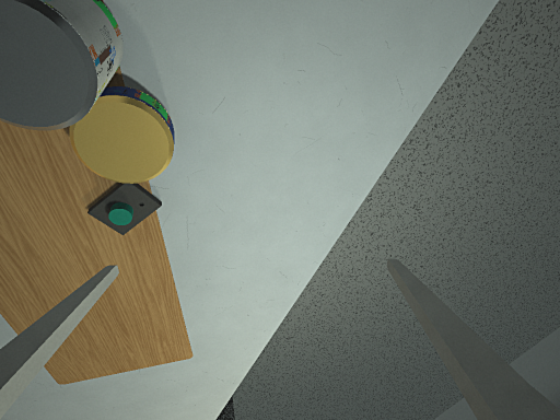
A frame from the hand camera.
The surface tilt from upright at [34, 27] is 90°.
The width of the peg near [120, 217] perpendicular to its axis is 0.9 in.
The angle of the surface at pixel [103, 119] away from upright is 90°.
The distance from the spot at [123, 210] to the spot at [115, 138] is 3.6 in.
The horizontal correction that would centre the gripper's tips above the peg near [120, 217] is 6.7 in.
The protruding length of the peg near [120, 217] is 0.5 in.
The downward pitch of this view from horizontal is 51°.
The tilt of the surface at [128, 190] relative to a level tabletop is 1°.
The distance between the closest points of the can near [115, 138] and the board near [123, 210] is 0.4 in.
